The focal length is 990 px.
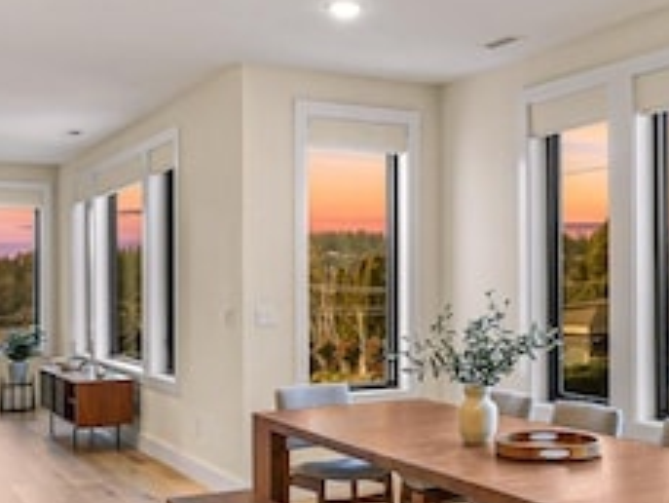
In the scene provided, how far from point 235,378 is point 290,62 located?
6.16ft

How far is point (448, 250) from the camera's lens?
631cm

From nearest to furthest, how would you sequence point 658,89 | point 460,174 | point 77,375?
point 658,89
point 460,174
point 77,375

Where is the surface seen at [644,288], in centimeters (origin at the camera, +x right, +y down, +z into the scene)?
(152, 18, 467)

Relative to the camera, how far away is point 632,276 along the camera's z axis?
467 centimetres

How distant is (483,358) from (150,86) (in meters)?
4.01

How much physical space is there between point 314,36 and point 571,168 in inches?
61.5

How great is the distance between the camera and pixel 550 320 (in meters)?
5.45

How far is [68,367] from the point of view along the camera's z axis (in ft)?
29.4

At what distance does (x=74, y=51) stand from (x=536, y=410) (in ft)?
10.4

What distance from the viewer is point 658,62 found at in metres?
4.49

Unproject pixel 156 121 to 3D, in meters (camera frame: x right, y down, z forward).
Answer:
(-1.26, -0.95, 7.64)

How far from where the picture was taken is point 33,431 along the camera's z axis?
9.11 metres

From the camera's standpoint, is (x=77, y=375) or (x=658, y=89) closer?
(x=658, y=89)

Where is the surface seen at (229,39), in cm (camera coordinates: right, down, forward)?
(-52, -110, 538)

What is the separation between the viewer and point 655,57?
14.8 ft

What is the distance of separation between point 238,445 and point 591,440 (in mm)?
3178

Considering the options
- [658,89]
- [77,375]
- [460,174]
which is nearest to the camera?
[658,89]

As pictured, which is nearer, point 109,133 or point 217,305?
point 217,305

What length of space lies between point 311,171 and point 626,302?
89.5 inches

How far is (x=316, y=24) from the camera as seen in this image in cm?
499

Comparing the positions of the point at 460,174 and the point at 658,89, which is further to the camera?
the point at 460,174

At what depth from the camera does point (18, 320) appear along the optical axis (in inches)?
438
